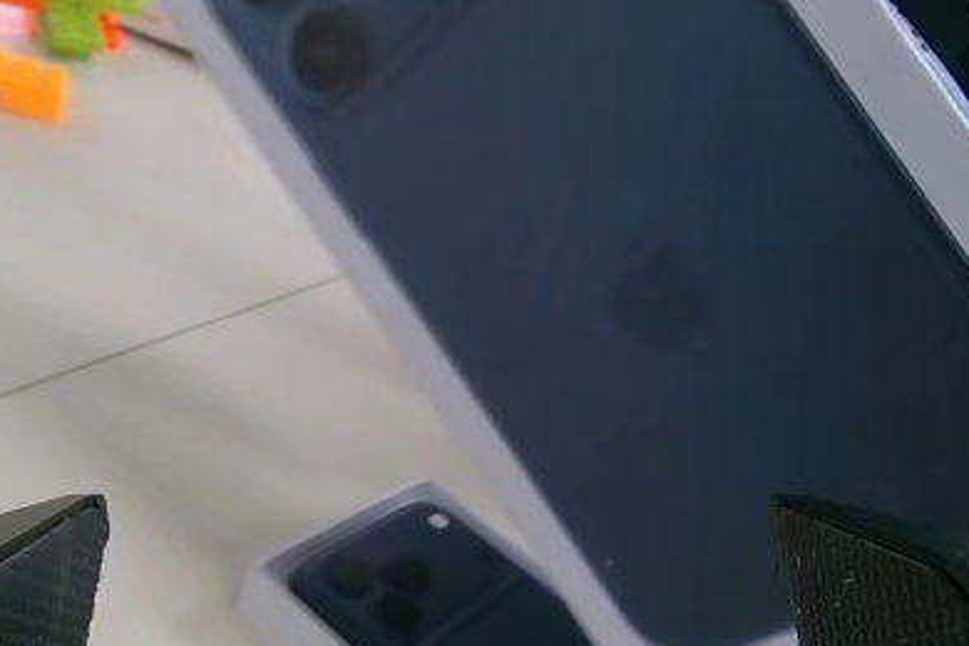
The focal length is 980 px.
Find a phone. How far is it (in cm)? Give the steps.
Location: (694, 294)
Opposite edges: (436, 338), (827, 64)
Size in the image = sqrt((827 - 436)^2 + (338 - 64)^2) = 477 px
Real size: about 7.4 cm
Depth = focal length * real size / size in the image = 980 * 7.4 / 477 = 15.2 cm
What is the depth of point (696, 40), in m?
0.137
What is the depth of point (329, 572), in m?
0.291
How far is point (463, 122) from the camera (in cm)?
16.3
